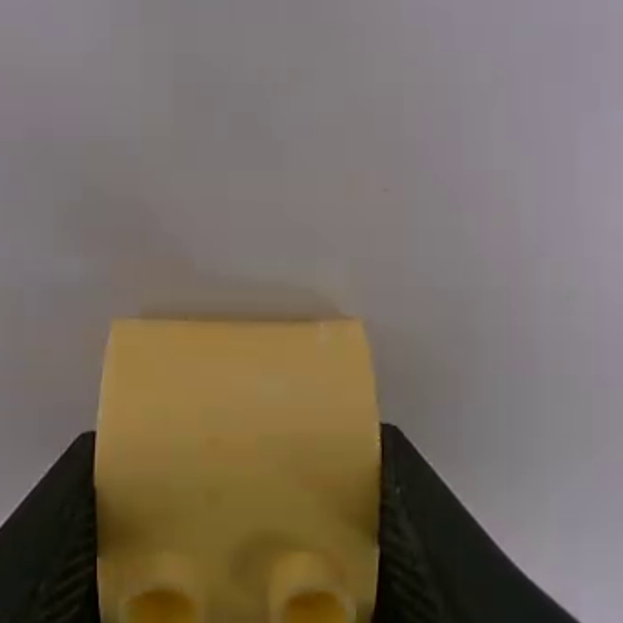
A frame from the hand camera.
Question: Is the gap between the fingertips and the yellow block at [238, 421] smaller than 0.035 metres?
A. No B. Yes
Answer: B

